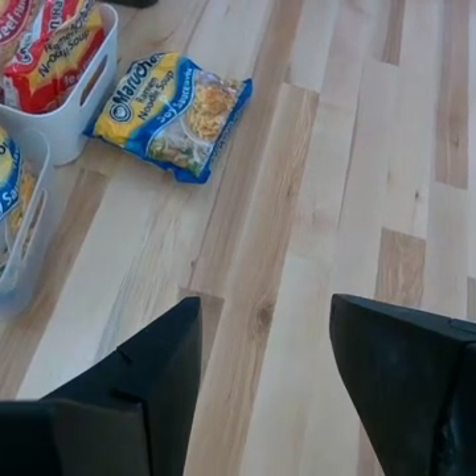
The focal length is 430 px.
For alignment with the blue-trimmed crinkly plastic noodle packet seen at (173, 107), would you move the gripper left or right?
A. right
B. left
B.

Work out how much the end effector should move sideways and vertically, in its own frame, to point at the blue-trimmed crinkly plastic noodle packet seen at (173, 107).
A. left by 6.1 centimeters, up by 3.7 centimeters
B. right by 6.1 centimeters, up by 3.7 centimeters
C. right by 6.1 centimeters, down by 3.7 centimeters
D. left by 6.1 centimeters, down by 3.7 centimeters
A.

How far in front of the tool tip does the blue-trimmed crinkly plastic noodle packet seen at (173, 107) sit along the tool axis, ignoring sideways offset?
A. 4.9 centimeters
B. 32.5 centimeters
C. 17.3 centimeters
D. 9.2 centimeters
B.

